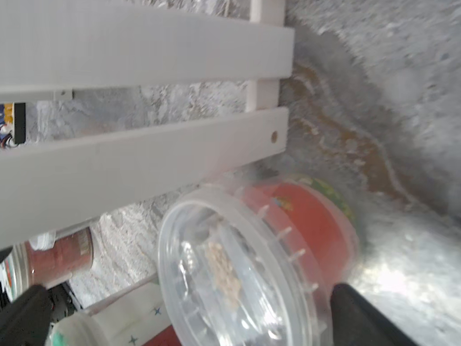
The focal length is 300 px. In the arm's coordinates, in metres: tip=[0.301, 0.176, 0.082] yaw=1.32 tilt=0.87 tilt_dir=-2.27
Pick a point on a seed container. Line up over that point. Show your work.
Seed container: at (241, 287)
Spot straight below the gripper: (227, 281)
Gap right in the picture ≈ 0.005 m
Gap up in the picture ≈ 0.000 m
Picture right, in the arm's axes = (cos(yaw), sin(yaw)) = (cos(1.32), sin(1.32)) = (0.248, 0.969)
Picture up, in the arm's axes = (-sin(yaw), cos(yaw)) = (-0.969, 0.248)
Move = gap right · picture right + gap up · picture up = 0.005 · (0.248, 0.969) + 0.000 · (-0.969, 0.248) = (0.001, 0.005) m
New position = tip + move = (0.301, 0.176) + (0.001, 0.005) = (0.302, 0.181) m
Distance to move = √(0.001² + 0.005²) = 0.005 m
Lined up already (within 0.02 m)? 0.005 < 0.02, so yes
